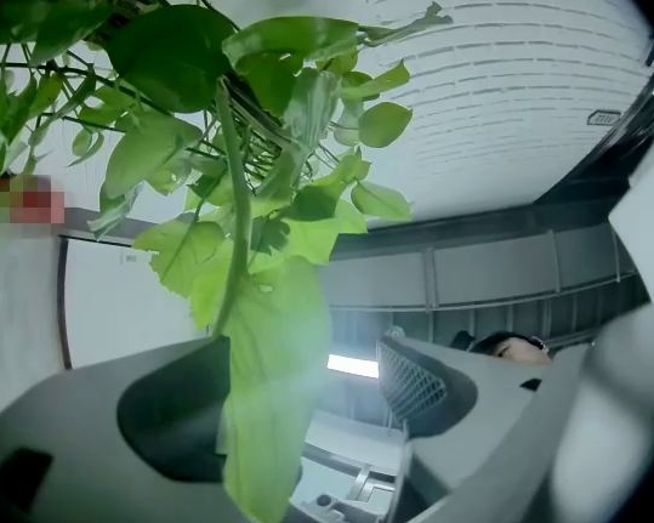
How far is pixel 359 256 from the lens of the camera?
2116 mm

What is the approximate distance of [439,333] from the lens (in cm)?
191.6

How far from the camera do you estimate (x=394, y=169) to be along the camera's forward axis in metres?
0.980

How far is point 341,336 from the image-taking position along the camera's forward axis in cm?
241.1

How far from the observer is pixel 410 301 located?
1.759m

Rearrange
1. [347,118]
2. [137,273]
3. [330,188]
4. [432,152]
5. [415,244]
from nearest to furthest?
1. [330,188]
2. [347,118]
3. [432,152]
4. [415,244]
5. [137,273]

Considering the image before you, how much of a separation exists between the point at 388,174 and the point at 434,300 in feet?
4.194

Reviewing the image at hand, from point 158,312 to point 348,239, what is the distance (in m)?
4.099

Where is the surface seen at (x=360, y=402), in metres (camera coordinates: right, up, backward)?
(0.493, -1.911, -2.178)

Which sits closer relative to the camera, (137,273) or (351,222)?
(351,222)

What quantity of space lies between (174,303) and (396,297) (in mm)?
4406

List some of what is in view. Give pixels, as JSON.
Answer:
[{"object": "hanging leaf", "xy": [267, 365]}]

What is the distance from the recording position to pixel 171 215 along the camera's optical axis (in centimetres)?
132.3

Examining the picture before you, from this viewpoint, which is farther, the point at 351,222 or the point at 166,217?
the point at 166,217

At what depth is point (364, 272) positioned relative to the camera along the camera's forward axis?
6.594 feet

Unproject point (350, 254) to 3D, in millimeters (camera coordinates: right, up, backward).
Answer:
(288, 90, -2288)

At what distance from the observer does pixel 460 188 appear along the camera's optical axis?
1198 millimetres

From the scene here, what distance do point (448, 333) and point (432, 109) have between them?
2.162 m
